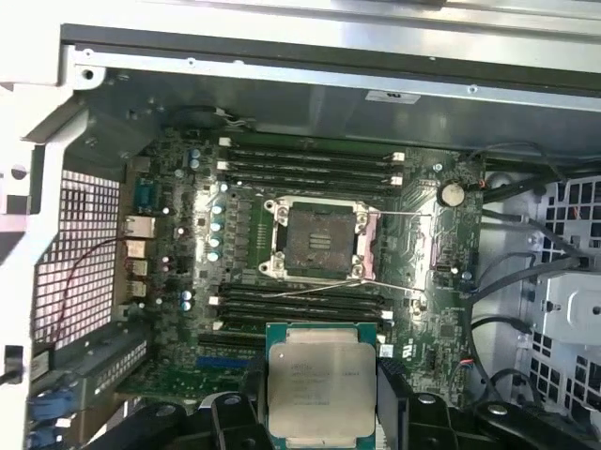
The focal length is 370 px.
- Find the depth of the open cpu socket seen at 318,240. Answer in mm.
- Estimated at 330 mm.
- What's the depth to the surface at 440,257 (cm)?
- About 34 cm.
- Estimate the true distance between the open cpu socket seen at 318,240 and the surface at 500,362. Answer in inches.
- My estimate is 8 in.
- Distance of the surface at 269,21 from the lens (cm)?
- Depth: 35 cm.
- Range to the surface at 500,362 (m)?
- 0.35 m or so.
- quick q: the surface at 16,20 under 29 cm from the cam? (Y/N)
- Y.
